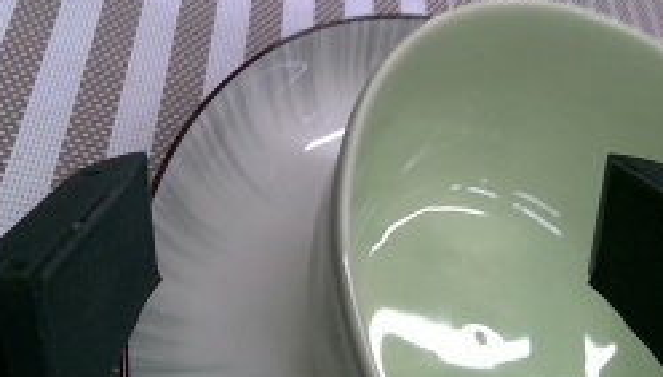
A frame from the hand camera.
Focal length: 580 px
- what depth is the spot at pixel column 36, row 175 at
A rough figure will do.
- About 15 cm.
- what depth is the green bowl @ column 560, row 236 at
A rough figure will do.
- About 17 cm.
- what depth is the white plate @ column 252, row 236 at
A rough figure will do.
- About 15 cm.
